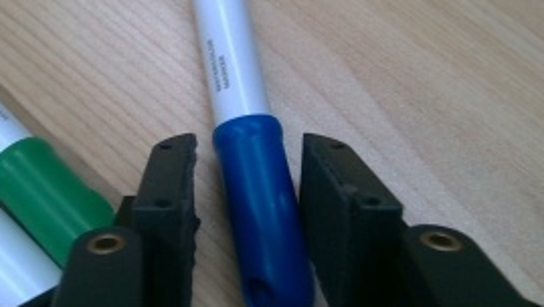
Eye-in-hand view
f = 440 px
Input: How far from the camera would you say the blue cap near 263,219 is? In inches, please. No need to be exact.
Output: 3
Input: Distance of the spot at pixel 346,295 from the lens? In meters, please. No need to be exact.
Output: 0.08
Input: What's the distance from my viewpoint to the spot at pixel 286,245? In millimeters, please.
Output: 84
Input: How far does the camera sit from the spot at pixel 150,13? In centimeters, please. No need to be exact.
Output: 13
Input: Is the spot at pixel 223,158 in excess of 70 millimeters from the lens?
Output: yes
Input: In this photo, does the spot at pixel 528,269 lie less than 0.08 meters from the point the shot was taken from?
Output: no
